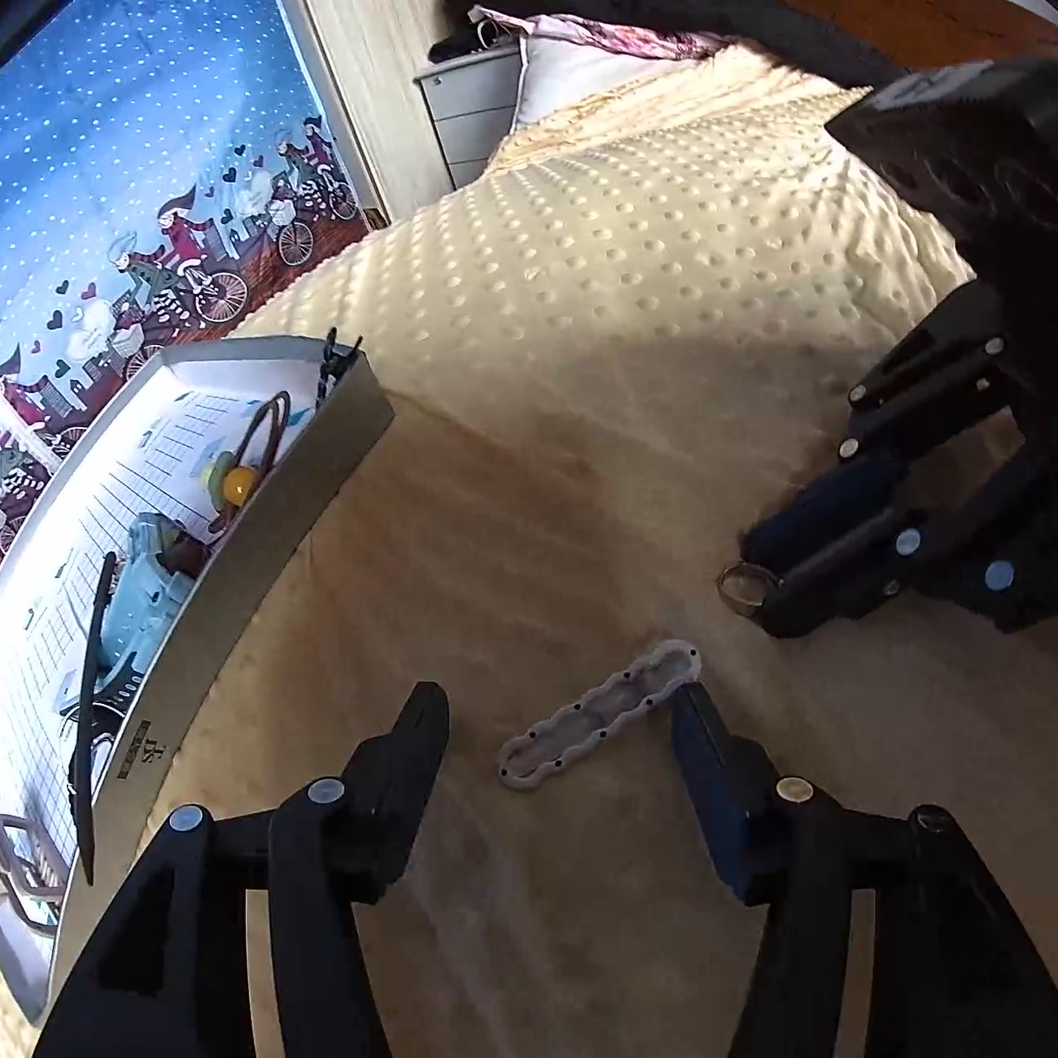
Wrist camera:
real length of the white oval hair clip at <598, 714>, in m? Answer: About 0.06 metres
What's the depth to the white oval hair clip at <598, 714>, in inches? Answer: About 5 inches
